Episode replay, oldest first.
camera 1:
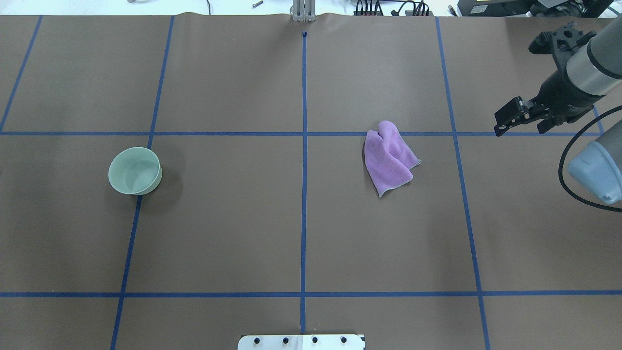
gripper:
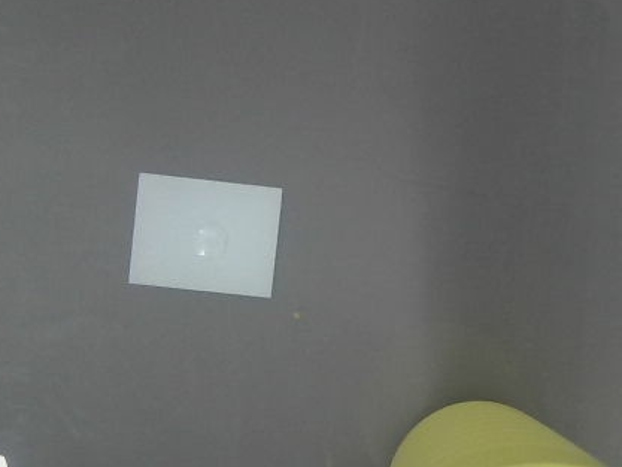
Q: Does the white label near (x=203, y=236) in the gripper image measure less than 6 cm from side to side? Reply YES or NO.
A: YES
